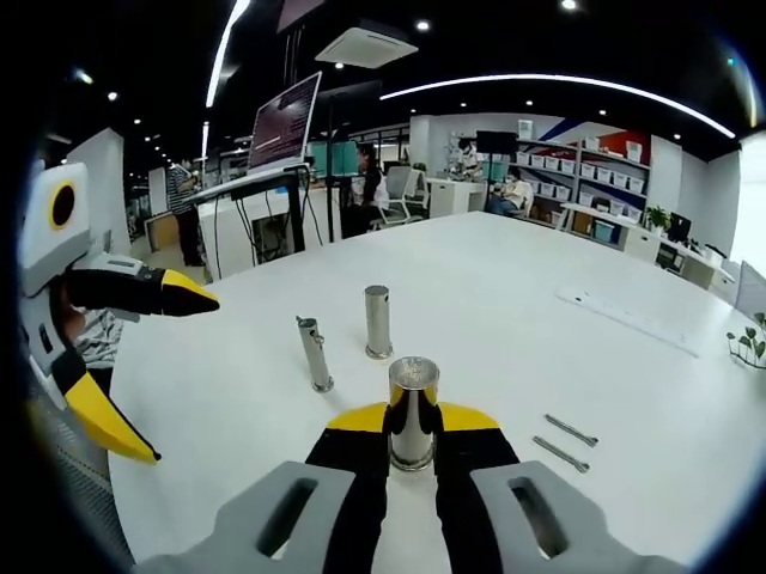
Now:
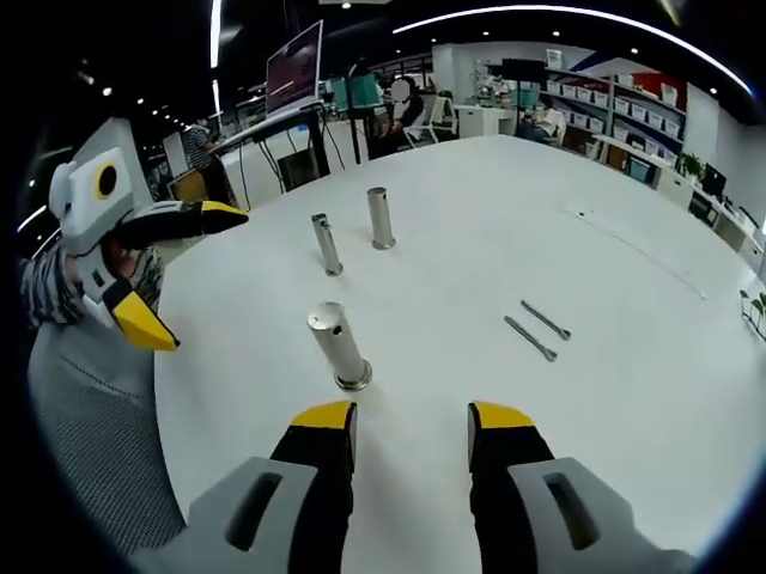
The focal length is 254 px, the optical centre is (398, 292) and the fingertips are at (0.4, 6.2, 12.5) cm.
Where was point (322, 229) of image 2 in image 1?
[311, 339]
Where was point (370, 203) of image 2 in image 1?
[367, 304]
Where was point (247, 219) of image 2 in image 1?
[217, 305]
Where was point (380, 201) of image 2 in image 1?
[380, 304]
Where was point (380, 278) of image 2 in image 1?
[377, 396]
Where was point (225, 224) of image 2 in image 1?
[190, 307]
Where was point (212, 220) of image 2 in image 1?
[174, 299]
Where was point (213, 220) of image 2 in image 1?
[176, 299]
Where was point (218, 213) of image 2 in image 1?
[181, 291]
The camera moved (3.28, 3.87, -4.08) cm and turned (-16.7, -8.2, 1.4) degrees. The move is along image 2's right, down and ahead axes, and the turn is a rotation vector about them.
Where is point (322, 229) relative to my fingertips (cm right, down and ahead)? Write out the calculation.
In image 1: (311, 339)
Lens distortion: too large to triangulate
Depth by eye ≈ 21.0 cm
Right of the camera ≈ -6.6 cm
Down from the camera ≈ -5.5 cm
From the fingertips = (right, down, depth) - fingertips = (-6.6, -5.5, 21.0) - (0.4, 6.2, 12.5) = (-7.0, -11.7, 8.5) cm
Would the fingertips close on that exact spot? no
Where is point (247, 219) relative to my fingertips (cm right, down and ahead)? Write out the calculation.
In image 1: (217, 305)
Lens distortion: too large to triangulate
Depth by eye ≈ 19.4 cm
Right of the camera ≈ -13.7 cm
Down from the camera ≈ -6.6 cm
From the fingertips = (right, down, depth) - fingertips = (-13.7, -6.6, 19.4) - (0.4, 6.2, 12.5) = (-14.1, -12.8, 6.9) cm
Would the fingertips close on that exact spot? no
